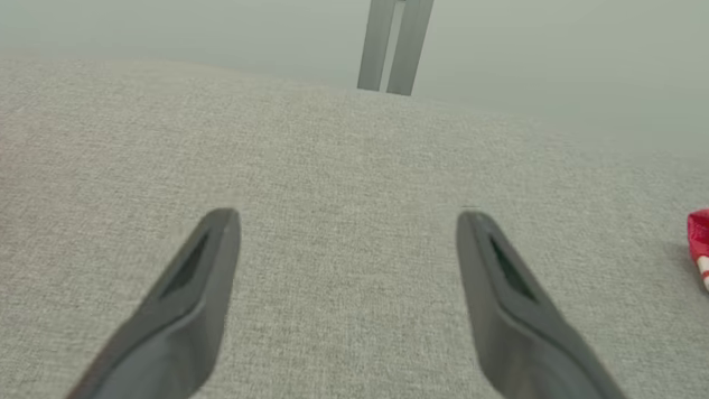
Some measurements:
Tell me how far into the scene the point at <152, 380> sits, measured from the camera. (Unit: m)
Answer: Roughly 0.071 meters
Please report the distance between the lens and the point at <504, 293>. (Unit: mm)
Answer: Roughly 84 millimeters
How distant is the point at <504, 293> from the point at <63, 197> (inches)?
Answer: Roughly 10.4 inches
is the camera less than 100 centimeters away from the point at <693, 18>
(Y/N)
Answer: Y
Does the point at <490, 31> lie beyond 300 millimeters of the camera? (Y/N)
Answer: Y
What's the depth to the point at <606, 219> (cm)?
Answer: Roughly 34.0 centimeters
